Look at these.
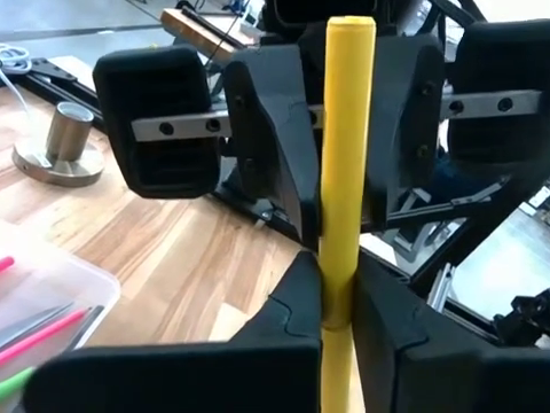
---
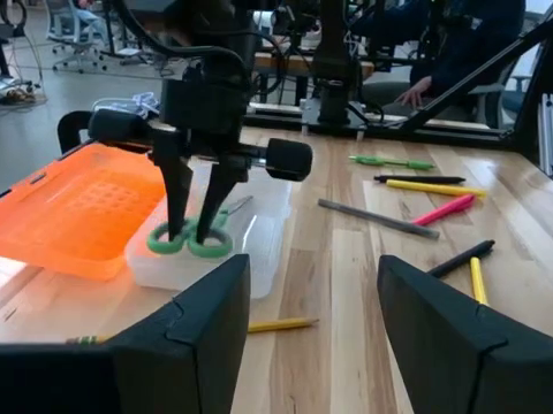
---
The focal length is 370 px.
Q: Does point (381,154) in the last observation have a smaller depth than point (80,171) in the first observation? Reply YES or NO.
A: NO.
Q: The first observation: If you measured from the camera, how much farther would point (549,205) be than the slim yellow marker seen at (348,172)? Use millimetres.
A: 4240 millimeters.
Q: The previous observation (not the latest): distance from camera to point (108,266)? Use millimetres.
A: 411 millimeters.
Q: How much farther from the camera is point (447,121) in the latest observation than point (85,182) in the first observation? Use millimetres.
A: 296 millimeters.
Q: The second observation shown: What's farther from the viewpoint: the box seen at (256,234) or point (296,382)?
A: The box seen at (256,234).
